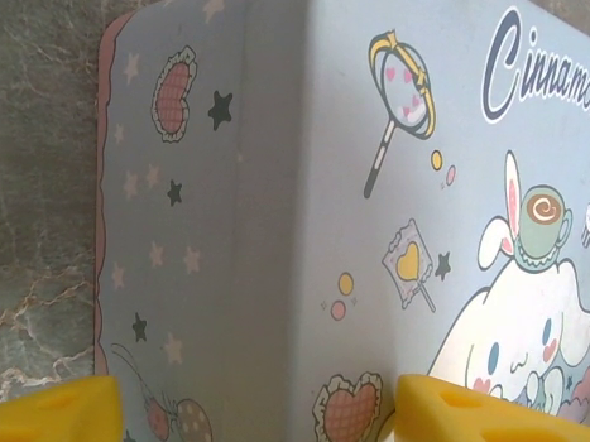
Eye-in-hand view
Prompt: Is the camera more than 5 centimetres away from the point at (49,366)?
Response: Yes

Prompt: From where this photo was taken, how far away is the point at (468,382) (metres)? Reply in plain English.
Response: From the lens, the point at (468,382) is about 0.117 metres away.

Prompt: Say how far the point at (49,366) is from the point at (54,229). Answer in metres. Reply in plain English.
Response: In the real scene, the point at (49,366) and the point at (54,229) are separated by 0.035 metres, point to point.

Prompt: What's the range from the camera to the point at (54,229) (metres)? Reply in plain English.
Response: From where the picture was taken, the point at (54,229) is about 0.116 metres away.

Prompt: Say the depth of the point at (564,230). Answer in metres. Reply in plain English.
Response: The point at (564,230) lies at roughly 0.145 metres from the camera.

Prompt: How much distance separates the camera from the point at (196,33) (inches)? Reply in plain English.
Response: The point at (196,33) sits 3.5 inches from the camera.

